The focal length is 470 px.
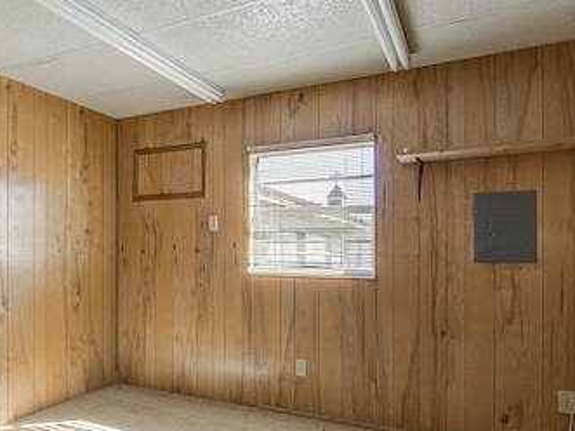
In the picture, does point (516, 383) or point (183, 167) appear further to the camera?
point (183, 167)

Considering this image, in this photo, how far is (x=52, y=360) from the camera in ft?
10.9

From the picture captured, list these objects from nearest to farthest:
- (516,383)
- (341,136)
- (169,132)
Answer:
(516,383) < (341,136) < (169,132)

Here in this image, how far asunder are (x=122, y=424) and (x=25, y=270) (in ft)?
4.23

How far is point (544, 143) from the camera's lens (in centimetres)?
267

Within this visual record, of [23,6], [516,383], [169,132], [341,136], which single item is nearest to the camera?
[23,6]

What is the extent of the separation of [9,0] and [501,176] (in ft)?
9.05

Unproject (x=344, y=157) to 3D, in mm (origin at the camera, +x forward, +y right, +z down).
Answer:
(3344, 371, -380)

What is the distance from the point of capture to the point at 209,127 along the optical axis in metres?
3.78

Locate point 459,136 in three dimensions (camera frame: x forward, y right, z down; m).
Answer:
(3.04, 1.02, -0.46)

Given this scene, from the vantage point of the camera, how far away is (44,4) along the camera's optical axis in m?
2.14

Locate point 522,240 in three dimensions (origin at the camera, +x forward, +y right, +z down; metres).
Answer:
(2.88, 1.34, 0.17)

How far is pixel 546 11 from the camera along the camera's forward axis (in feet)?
8.30

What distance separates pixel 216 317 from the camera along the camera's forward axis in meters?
3.61

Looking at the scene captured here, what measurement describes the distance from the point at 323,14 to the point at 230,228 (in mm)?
1721

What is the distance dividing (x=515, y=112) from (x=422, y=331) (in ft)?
4.58

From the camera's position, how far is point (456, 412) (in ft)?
9.51

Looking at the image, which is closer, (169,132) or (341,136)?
(341,136)

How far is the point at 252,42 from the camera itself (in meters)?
2.73

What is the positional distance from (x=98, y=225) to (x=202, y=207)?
944 millimetres

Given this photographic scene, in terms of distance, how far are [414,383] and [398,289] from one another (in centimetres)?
60

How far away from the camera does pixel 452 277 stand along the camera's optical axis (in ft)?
9.82
